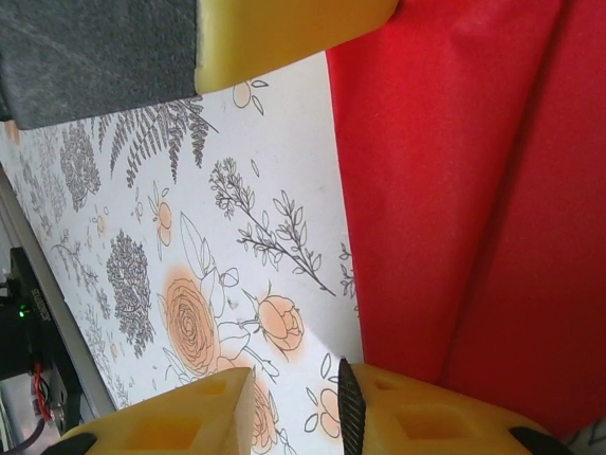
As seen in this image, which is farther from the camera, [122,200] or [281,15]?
[122,200]

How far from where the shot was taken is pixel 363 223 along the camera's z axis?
0.290 ft

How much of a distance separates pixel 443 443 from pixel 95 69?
0.075 metres

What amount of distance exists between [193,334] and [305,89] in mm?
104

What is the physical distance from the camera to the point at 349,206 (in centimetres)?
9.1

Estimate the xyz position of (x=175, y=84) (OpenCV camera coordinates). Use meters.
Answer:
(-0.019, -0.022, 0.061)

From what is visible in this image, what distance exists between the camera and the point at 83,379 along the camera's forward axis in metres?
0.291

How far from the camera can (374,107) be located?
81 mm

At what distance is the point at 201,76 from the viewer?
0.061 meters

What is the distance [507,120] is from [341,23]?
31 mm

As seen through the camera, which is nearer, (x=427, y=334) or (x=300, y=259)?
(x=427, y=334)

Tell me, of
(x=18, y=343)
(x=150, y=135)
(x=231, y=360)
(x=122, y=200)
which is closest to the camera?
(x=231, y=360)

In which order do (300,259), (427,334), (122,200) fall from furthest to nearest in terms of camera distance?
(122,200) > (300,259) > (427,334)

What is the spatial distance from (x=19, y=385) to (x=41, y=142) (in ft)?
1.153

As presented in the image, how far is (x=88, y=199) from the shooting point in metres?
0.233

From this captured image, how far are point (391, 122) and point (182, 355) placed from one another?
131 mm

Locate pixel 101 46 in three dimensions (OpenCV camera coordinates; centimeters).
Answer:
(-2.9, -2.6, 5.8)

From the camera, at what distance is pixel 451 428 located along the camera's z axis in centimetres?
7.1

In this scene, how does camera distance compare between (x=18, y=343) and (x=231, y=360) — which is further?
(x=18, y=343)

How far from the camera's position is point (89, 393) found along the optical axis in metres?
0.283

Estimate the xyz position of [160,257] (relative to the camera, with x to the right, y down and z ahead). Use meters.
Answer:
(-0.059, 0.013, 0.171)

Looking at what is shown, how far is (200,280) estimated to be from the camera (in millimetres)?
148

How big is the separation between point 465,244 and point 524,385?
25 millimetres
